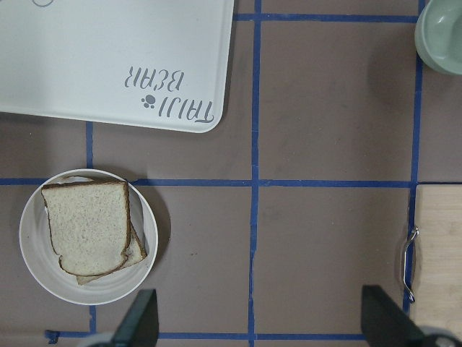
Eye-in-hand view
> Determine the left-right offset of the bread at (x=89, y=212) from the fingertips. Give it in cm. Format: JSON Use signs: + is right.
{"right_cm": -20.9}
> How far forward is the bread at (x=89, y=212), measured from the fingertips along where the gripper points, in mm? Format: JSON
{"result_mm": 298}
